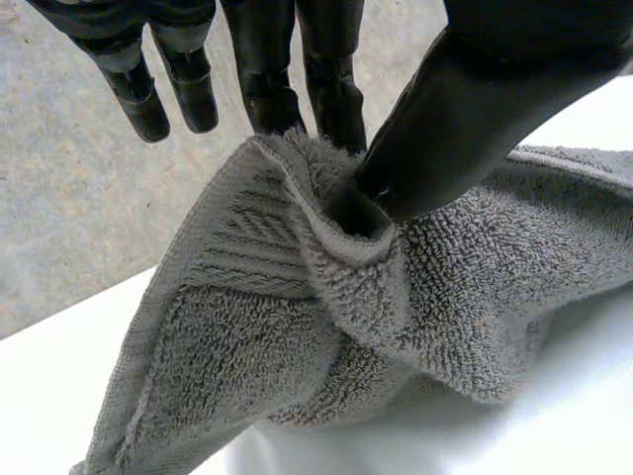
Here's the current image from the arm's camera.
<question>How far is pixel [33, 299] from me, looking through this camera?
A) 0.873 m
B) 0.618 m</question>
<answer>B</answer>
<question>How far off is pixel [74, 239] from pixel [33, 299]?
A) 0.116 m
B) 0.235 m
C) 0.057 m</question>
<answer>A</answer>
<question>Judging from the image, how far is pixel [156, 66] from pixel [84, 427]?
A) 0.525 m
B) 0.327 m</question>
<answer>A</answer>
